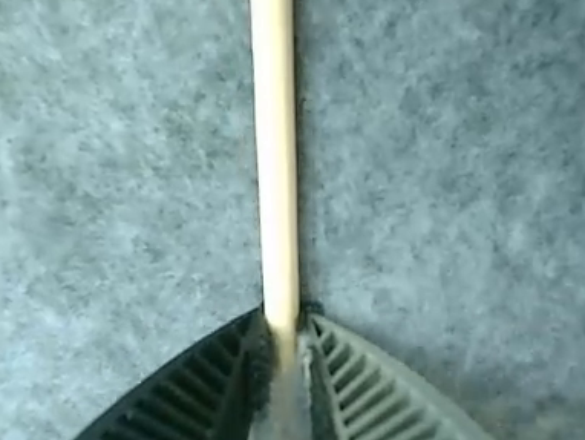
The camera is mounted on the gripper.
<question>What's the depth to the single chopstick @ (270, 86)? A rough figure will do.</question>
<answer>approximately 10 centimetres</answer>
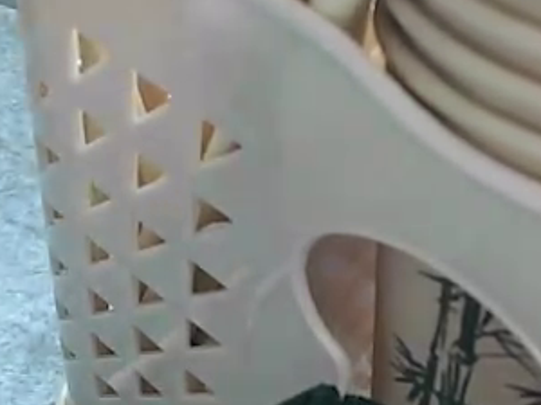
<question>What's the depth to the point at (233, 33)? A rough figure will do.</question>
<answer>approximately 11 centimetres</answer>
